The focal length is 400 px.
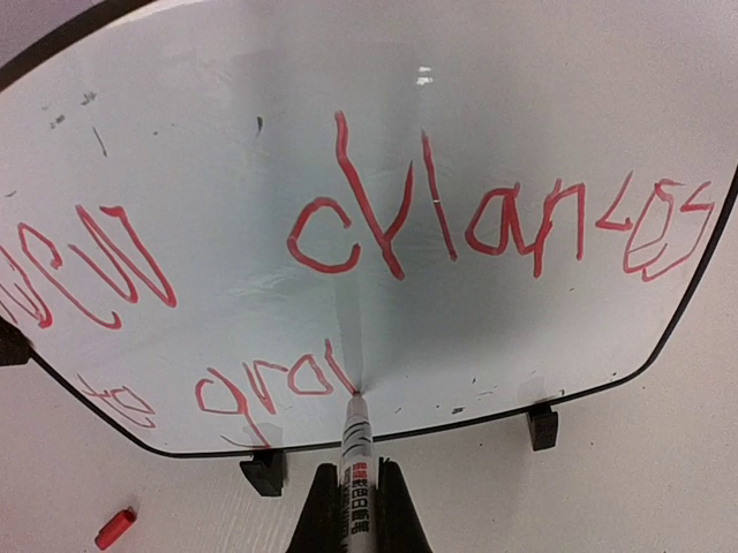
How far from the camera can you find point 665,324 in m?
0.148

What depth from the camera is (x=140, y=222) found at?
9.6 cm

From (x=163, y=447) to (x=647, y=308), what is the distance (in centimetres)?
26.3

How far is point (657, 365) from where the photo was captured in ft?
0.664

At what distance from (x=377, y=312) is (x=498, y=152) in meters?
0.062

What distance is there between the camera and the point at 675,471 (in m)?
0.174

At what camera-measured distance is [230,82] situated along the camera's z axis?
73 millimetres

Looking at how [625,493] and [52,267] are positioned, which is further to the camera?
[625,493]

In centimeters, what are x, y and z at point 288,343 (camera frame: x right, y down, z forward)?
(-2.5, 2.2, 13.5)

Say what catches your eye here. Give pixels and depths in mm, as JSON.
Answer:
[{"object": "marker", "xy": [355, 454], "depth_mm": 93}, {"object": "cap", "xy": [114, 528], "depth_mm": 204}]

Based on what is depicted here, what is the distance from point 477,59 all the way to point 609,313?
0.115 metres

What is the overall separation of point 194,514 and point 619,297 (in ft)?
0.871

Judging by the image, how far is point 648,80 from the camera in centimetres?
7.1

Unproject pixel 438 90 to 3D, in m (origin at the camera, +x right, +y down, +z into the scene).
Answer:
(0.016, -0.040, 0.076)

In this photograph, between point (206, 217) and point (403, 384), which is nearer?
point (206, 217)

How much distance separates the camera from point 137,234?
0.099 m

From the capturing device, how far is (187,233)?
0.328ft

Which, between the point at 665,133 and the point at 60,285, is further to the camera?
the point at 60,285
